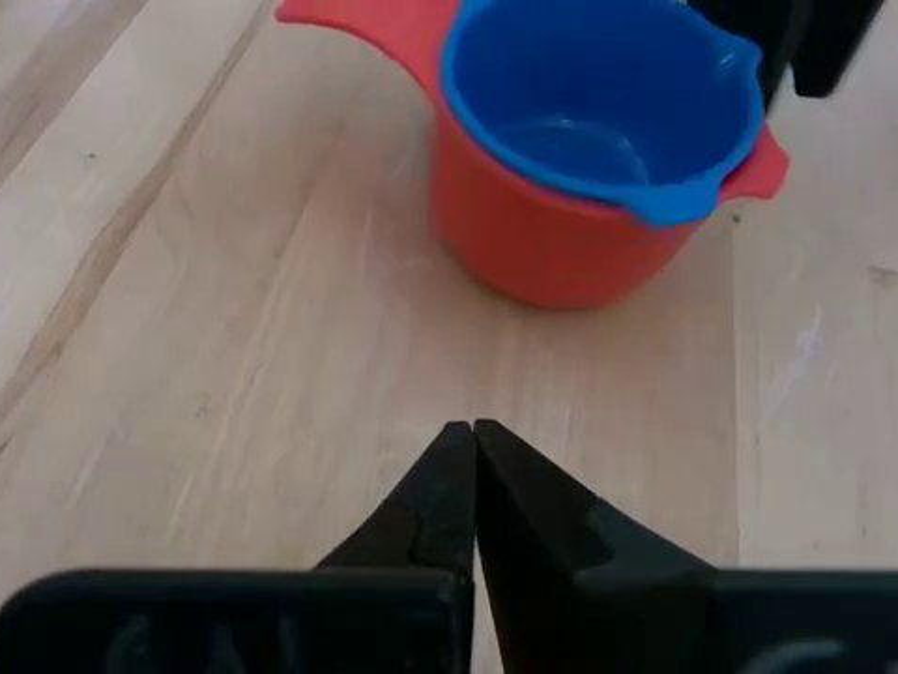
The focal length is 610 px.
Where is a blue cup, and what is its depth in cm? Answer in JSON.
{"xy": [603, 92], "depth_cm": 18.6}
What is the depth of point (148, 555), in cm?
14.4
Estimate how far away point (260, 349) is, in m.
0.173
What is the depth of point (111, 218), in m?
0.190
